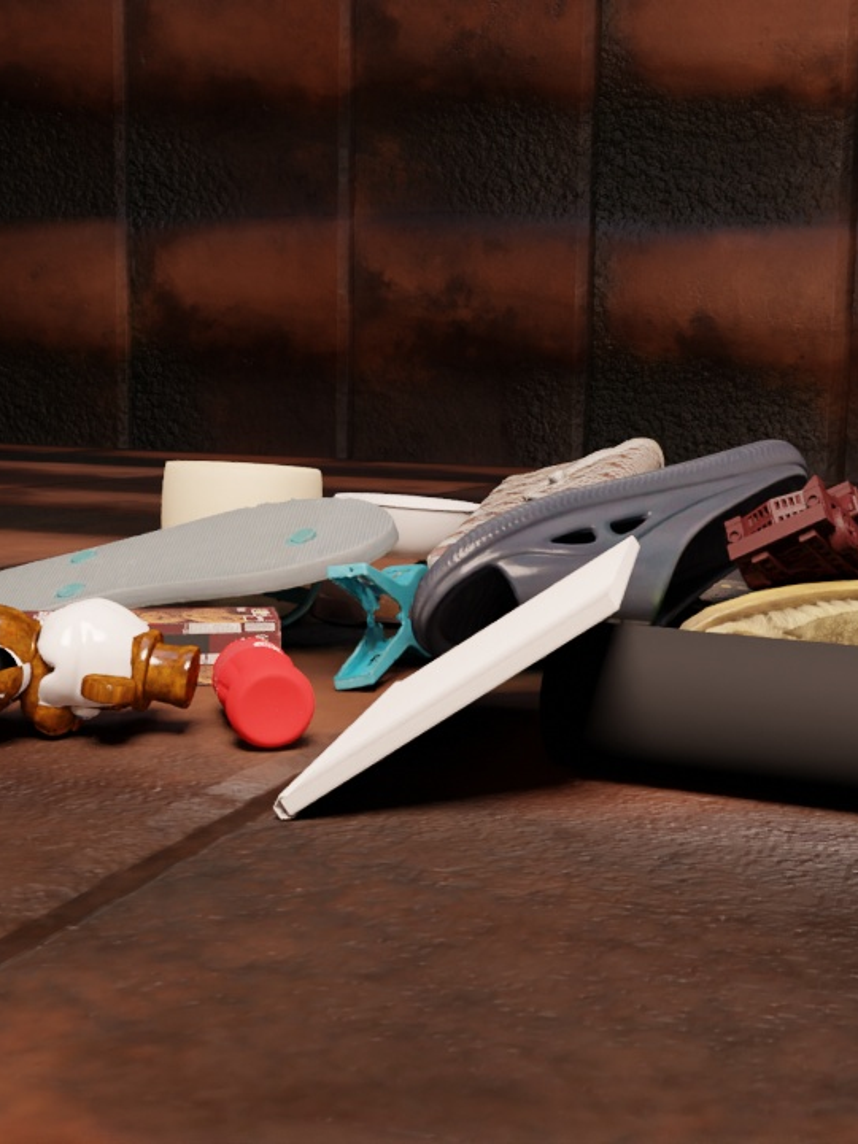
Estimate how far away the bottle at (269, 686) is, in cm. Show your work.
Opposite edges: (260, 639), (260, 748)
Real span parallel to the image plane ≈ 5.0 cm
Apparent span = 748 - 639 = 109 px
Focal length ≈ 1460 px
Depth = focal length * real span / apparent span = 1460 * 5.0 / 109 = 67.0 cm
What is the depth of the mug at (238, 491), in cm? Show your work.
Opposite edges: (285, 464), (285, 625)
Real span parallel to the image plane ≈ 10.4 cm
Apparent span = 625 - 464 = 161 px
Depth = focal length * real span / apparent span = 1460 * 10.4 / 161 = 94.3 cm
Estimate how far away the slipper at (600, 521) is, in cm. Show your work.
Opposite edges: (419, 584), (803, 486)
Real span parallel to the image plane ≈ 22.5 cm
Apparent span = sqrt((803 - 419)^2 + (584 - 486)^2) = 396 px
Depth = focal length * real span / apparent span = 1460 * 22.5 / 396 = 83.0 cm
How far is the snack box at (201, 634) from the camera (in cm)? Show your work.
Opposite edges: (139, 628), (280, 626)
Real span parallel to the image plane ≈ 7.3 cm
Apparent span = sqrt((280 - 139)^2 + (628 - 626)^2) = 141 px
Depth = focal length * real span / apparent span = 1460 * 7.3 / 141 = 75.6 cm
